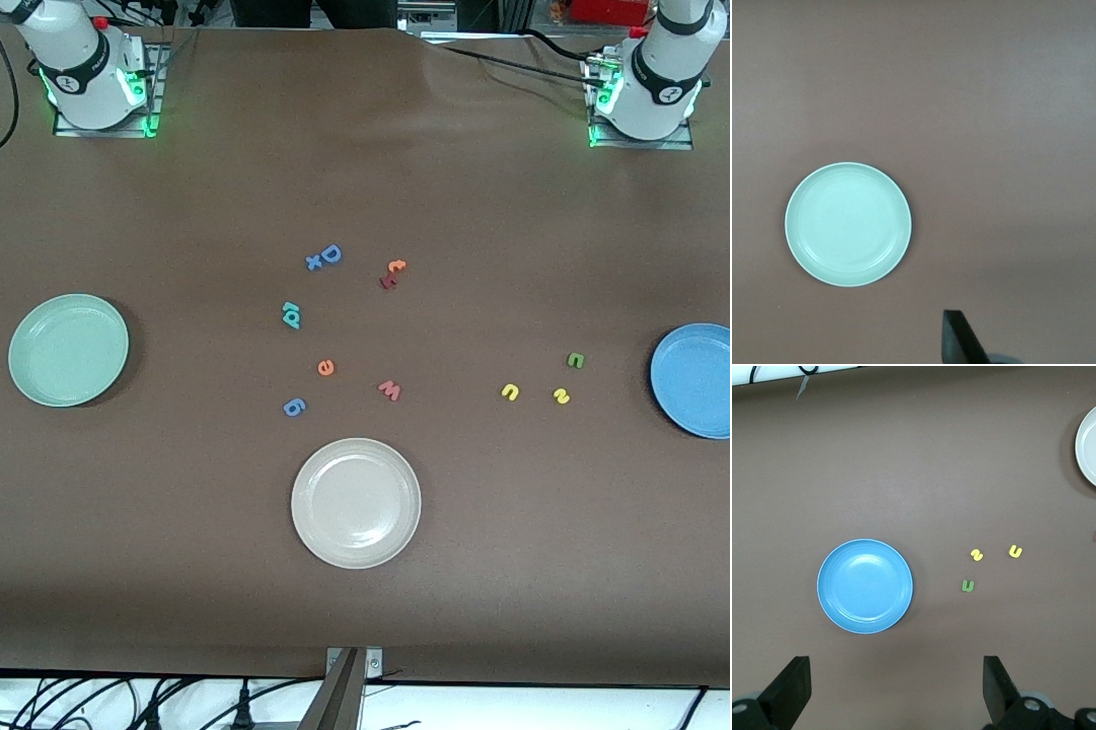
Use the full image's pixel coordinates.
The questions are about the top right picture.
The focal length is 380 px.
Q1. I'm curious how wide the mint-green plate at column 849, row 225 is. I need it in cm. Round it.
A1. Probably around 20 centimeters.

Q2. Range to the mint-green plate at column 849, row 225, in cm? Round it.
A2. Maybe 61 centimeters.

